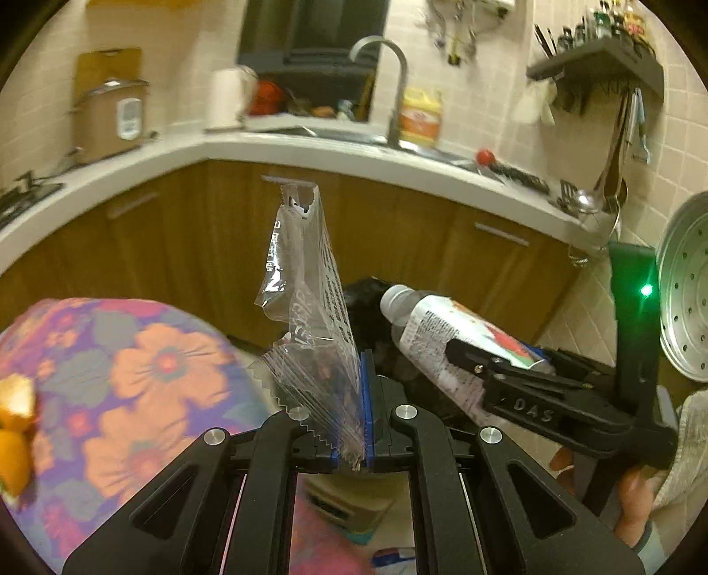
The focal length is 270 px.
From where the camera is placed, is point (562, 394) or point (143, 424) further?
point (143, 424)

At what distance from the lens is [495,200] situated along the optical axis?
489mm

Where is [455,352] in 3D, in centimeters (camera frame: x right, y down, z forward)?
(6.9, 4.1, 17.4)

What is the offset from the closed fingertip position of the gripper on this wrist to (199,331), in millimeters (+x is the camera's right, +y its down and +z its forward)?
(-149, 3, 101)

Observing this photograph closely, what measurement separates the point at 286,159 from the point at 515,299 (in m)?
0.658

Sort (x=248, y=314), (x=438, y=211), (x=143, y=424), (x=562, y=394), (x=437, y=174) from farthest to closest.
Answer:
(x=248, y=314) → (x=438, y=211) → (x=437, y=174) → (x=143, y=424) → (x=562, y=394)

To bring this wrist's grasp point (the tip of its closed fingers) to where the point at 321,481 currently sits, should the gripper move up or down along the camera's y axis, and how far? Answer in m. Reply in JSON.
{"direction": "down", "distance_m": 0.299}

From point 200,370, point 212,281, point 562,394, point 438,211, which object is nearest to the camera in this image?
point 562,394

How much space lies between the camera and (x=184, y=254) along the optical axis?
2.144 ft

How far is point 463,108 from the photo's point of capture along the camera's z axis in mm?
818

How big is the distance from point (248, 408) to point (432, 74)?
3.821 ft

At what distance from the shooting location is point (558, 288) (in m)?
0.564

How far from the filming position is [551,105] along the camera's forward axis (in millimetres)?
572

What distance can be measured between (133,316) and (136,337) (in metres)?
0.036

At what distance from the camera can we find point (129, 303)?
23.4 centimetres

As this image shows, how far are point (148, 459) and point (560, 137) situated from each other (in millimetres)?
1220

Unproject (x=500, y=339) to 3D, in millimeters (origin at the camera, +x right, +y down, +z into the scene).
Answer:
(106, 34, 175)

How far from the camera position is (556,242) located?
501mm

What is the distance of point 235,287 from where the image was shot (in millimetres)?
844

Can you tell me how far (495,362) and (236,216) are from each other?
2.373 ft

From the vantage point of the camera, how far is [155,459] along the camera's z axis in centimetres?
12.5

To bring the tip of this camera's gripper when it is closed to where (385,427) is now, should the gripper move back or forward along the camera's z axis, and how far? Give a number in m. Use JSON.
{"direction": "back", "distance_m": 0.055}

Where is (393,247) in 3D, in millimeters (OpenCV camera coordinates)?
(92, -107, 628)

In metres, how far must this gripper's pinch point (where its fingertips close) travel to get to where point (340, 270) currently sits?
0.582

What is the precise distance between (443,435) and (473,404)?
0.118m

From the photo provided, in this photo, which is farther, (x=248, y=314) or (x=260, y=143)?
(x=248, y=314)
